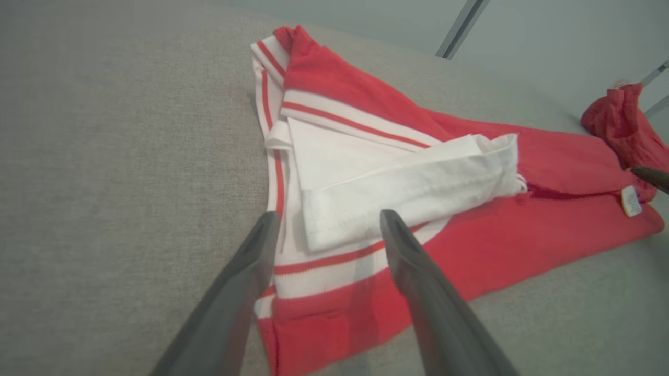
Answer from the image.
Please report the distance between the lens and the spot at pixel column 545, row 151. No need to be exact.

Around 0.24 m

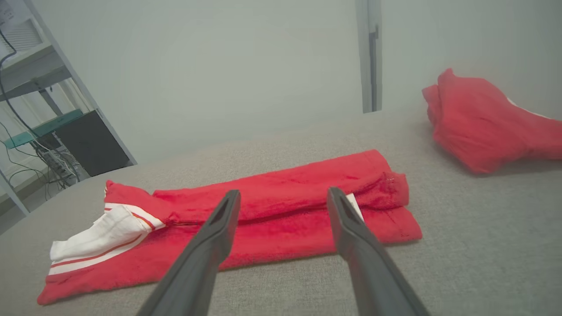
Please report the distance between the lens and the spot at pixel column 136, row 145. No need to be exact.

Around 0.90 m

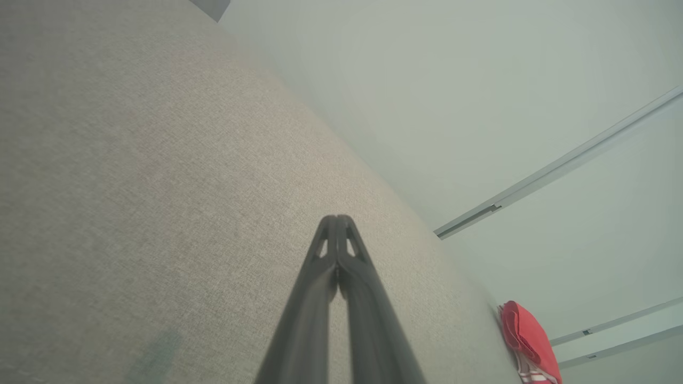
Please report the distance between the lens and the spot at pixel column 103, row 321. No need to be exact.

Around 0.13 m

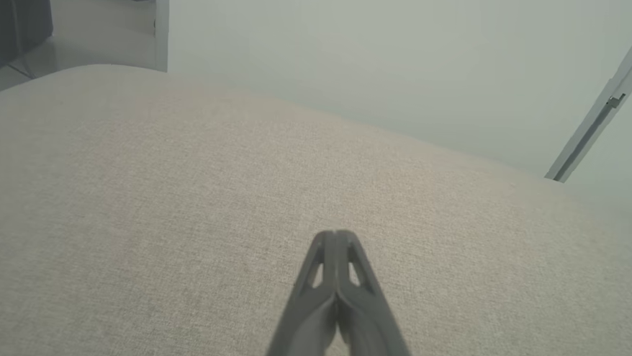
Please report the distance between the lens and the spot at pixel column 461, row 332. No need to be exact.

Around 0.23 m

